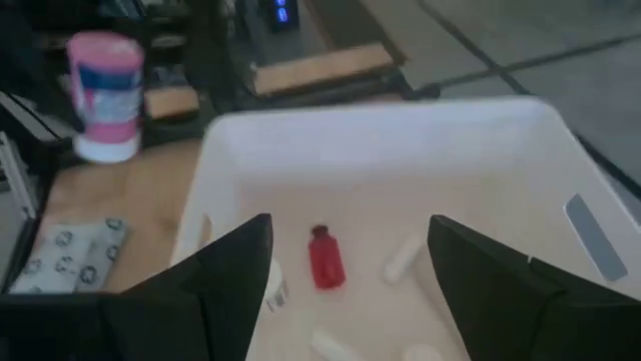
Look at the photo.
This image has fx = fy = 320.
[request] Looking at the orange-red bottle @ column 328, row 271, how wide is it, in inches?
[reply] 1.7 inches
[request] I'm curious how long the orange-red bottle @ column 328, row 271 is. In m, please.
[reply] 0.094 metres
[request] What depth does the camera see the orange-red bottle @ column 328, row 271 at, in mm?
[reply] 444 millimetres
